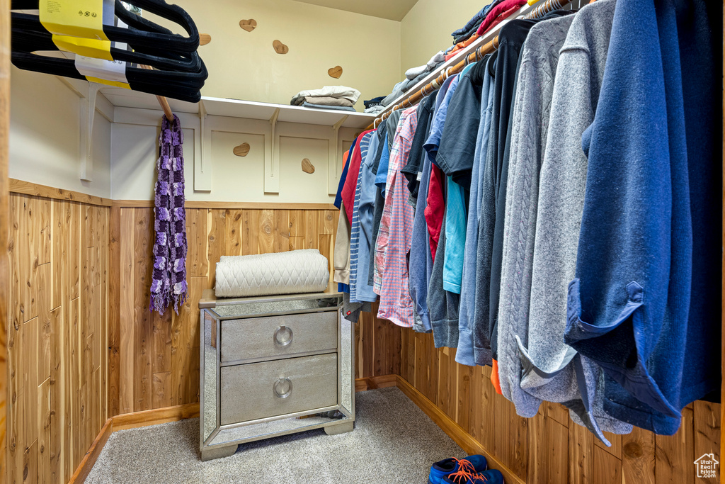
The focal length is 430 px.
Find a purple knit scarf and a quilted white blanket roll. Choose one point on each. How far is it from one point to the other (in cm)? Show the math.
Purple knit scarf: at (169, 222), depth ~ 182.3 cm
Quilted white blanket roll: at (272, 273), depth ~ 178.9 cm
Offset in the image plane ~ 49.2 cm
Depth offset = 182.3 - 178.9 = 3.4 cm
Total distance = sqrt(offset in the image plane**2 + depth offset**2) = sqrt(49.2**2 + 3.4**2) = 49.3 cm
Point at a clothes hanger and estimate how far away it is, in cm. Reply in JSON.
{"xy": [132, 76], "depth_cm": 84.2}
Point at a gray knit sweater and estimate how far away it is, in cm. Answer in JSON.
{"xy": [524, 198], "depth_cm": 84.5}
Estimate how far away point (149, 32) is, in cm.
81.0
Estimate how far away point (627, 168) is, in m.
0.687
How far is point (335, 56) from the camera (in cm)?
221.6
